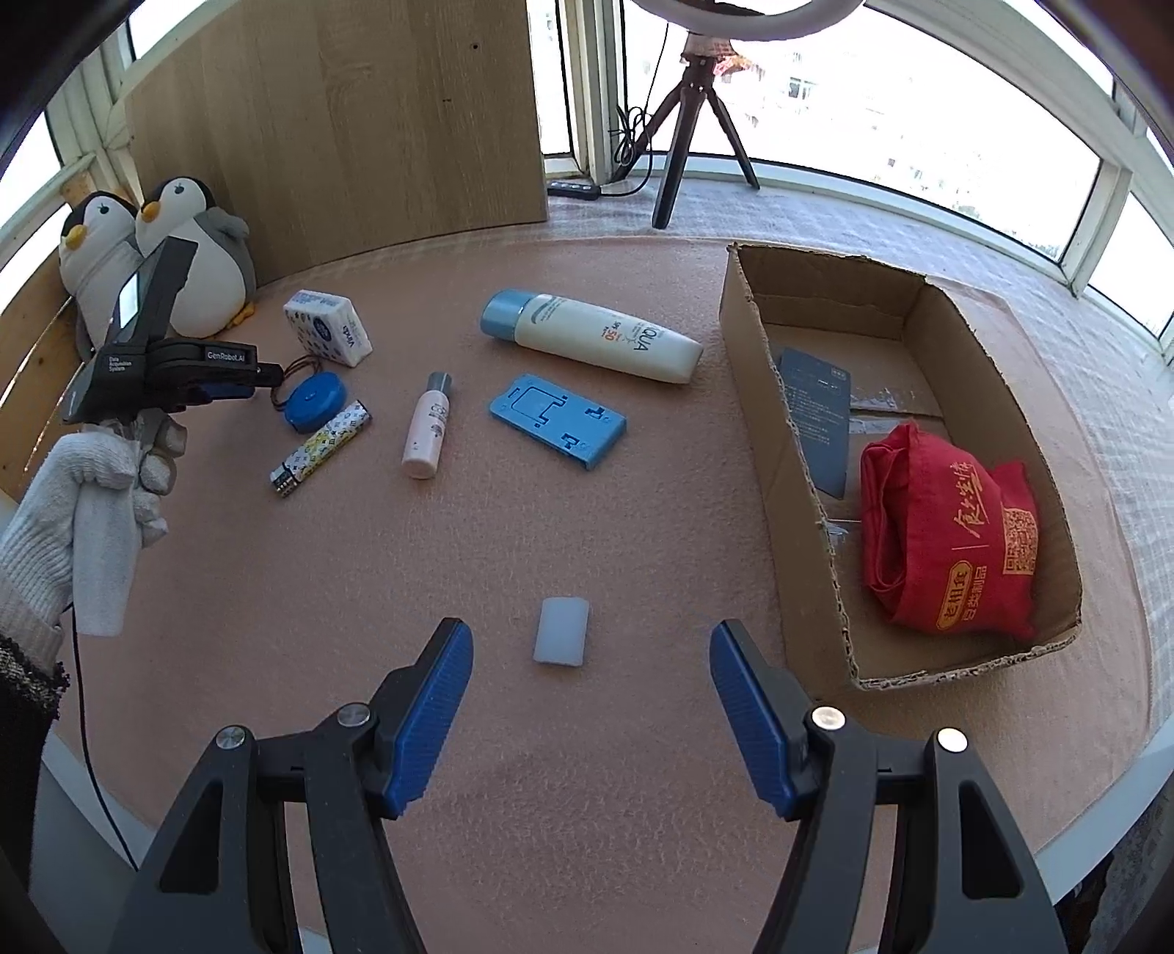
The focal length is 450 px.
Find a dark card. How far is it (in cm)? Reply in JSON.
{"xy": [815, 410], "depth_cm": 24.0}
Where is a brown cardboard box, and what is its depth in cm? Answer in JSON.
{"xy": [756, 344], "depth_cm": 20.2}
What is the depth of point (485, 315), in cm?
27.6
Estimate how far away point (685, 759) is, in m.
0.169
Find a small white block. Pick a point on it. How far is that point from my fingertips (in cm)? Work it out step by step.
Where the fingertips would meet: at (593, 634), depth: about 12.9 cm
Small white block: at (560, 630), depth: about 19.2 cm
Ahead = object depth - fingertip depth = 19.2 - 12.9 = 6.3 cm
Right of the fingertips: about -1.3 cm
Down from the fingertips: about 1.6 cm
Distance = sqrt(ahead^2 + right^2 + down^2) = sqrt(6.3^2 + (-1.3)^2 + 1.6^2) = 6.6 cm
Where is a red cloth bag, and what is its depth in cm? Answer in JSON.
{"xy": [946, 535], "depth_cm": 15.7}
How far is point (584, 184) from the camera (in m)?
0.414
